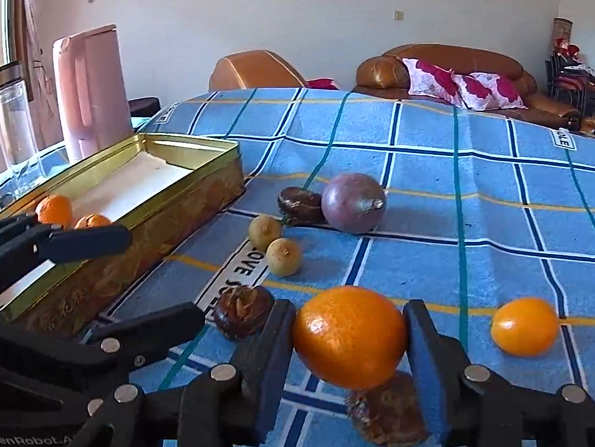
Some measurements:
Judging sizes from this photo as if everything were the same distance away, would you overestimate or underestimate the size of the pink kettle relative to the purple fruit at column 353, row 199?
Underestimate

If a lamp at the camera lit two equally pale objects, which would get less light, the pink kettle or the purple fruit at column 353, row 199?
The pink kettle

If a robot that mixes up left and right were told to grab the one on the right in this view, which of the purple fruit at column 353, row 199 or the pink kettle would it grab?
The pink kettle

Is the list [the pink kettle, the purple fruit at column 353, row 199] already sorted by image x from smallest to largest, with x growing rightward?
Yes

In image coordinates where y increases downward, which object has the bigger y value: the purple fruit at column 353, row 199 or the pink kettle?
The purple fruit

